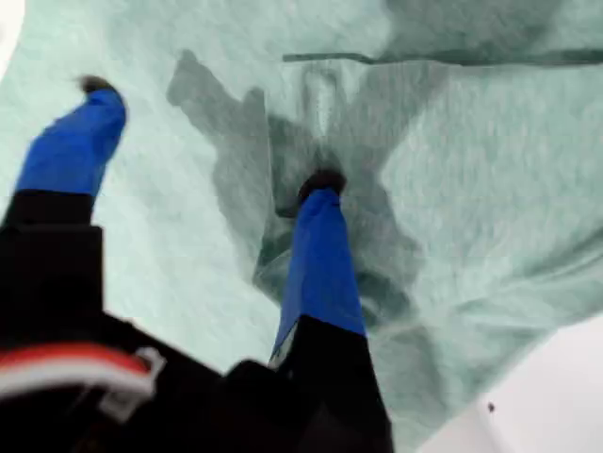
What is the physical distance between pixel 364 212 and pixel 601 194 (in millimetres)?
65

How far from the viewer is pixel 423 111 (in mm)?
134

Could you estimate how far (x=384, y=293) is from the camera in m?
0.162

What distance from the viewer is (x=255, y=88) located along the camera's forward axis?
6.34 inches

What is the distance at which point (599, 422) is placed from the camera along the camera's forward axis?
155 millimetres

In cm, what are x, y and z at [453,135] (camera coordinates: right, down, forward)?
(4.6, -2.7, 13.8)

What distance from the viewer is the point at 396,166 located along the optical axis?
14.1cm

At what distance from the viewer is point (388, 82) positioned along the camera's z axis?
0.135 meters

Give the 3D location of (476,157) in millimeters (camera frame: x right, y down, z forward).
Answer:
(53, -21, 138)

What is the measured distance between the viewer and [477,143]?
5.37 inches

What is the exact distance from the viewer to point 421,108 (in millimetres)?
133

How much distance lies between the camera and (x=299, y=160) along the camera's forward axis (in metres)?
0.154

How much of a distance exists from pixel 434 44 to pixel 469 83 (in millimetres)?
17

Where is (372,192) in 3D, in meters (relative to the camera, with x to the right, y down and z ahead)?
(0.023, -0.011, 0.146)
